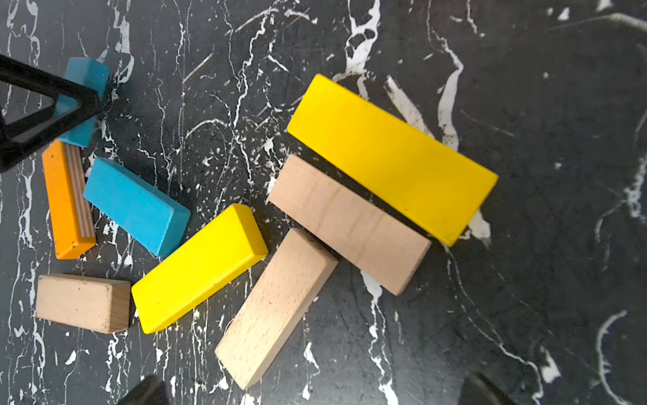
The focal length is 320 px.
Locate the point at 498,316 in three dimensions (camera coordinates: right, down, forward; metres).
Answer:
(0.069, 0.042, 0.126)

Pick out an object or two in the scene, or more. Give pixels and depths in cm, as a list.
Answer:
- slanted tan block (274,306): 15.1 cm
- orange block (66,198): 23.4 cm
- short yellow block (178,284): 17.7 cm
- small tan block (84,303): 21.3 cm
- building blocks (218,255): 16.8 cm
- long yellow block (393,157): 13.4 cm

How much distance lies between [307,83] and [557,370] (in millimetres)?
161

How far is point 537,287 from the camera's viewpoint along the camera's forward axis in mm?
121

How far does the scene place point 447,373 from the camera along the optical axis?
130mm

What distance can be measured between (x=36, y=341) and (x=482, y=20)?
376 mm

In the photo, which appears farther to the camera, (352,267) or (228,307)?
(228,307)

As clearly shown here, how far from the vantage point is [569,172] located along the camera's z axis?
12.1 cm

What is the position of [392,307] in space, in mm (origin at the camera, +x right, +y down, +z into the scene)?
(31, 44, 142)

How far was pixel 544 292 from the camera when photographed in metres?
0.12

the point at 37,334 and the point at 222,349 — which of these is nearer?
the point at 222,349

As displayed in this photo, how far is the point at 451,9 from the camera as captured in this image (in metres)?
0.15

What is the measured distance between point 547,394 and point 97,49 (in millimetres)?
359

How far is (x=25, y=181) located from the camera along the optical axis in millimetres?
291

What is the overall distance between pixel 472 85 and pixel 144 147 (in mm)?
212

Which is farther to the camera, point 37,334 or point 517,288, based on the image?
point 37,334

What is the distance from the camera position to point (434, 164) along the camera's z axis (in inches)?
5.00

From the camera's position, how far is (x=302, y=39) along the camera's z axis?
0.584ft
